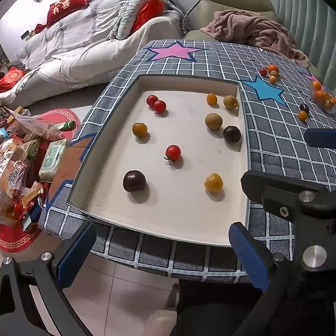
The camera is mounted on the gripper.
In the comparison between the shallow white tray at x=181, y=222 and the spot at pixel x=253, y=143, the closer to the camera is the shallow white tray at x=181, y=222.
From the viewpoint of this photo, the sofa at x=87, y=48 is 35.8 in away.
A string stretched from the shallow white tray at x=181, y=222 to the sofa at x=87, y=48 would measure 56.7 in.
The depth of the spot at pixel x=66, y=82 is 42.3 in.
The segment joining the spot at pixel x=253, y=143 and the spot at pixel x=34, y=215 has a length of 22.4 in.
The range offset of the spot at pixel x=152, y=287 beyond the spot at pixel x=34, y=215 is 9.2 in.
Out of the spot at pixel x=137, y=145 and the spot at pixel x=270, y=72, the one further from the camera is the spot at pixel x=270, y=72.
